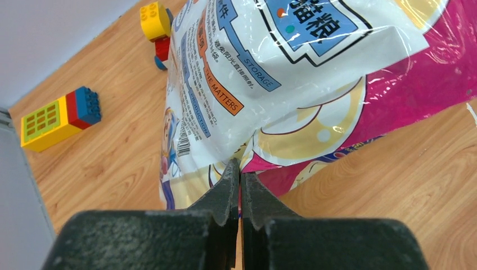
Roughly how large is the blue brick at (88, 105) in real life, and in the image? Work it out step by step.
Actual size ~ 6.7 cm
Edges: (86, 87), (90, 124)
Apparent size = sqrt((90 - 86)**2 + (124 - 87)**2) = 37 px
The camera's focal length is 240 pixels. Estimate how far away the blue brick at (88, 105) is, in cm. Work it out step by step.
Distance from the camera = focal length * actual size / apparent size = 240 * 6.7 / 37 = 43.5 cm
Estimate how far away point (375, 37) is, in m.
0.093
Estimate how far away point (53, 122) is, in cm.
42.1
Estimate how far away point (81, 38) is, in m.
0.525
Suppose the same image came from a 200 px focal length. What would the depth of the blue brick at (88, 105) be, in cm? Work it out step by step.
Distance from the camera = focal length * actual size / apparent size = 200 * 6.7 / 37 = 36.2 cm
